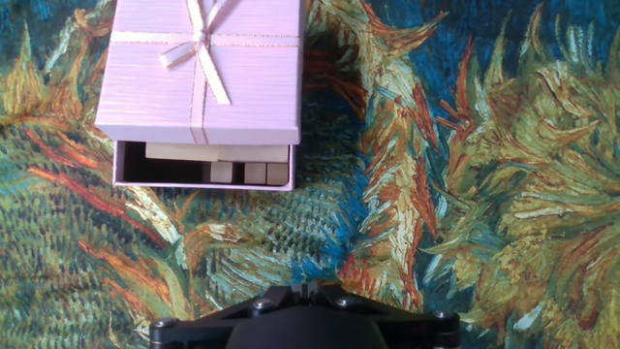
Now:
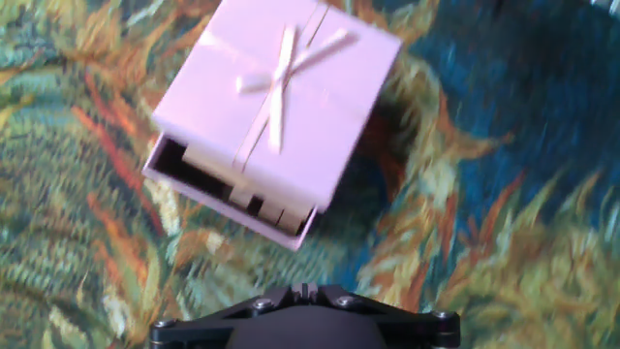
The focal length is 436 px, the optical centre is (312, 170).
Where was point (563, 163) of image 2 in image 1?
[503, 13]
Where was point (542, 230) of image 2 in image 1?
[512, 79]
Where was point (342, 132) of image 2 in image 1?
[281, 63]
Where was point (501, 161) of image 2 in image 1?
[446, 37]
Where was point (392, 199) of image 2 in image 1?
[364, 117]
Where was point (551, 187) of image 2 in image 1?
[503, 40]
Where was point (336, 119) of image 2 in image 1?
[270, 54]
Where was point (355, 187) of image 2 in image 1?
[323, 122]
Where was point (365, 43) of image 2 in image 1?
out of view
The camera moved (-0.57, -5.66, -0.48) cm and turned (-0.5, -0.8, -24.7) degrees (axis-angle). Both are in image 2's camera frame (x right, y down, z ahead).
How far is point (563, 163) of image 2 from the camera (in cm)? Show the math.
In image 1: (503, 13)
Lens distortion: small
With the camera's turn undone = (503, 13) rotated by (0.5, 0.8, 24.7) degrees = (560, 104)
Parallax in y = 104 - 163 = -59 px
Pixels from centre = 104 - 170 = -66 px
Depth = (focal length * move down - pixels from centre * move ahead) / parallax = (436 * (-5.66) - (-66) * (-0.48)) / (-59) = (-2467.76 - 31.68) / (-59) = -2499.44 / (-59) = 42.4 cm
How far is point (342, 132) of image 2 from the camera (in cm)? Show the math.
In image 1: (281, 63)
Lens distortion: small
With the camera's turn undone = (281, 63) rotated by (0.5, 0.8, 24.7) degrees = (335, 57)
Parallax in y = 57 - 132 = -75 px
Pixels from centre = 57 - 170 = -113 px
Depth = (focal length * move down - pixels from centre * move ahead) / parallax = (436 * (-5.66) - (-113) * (-0.48)) / (-75) = (-2467.76 - 54.24) / (-75) = -2522 / (-75) = 33.6 cm
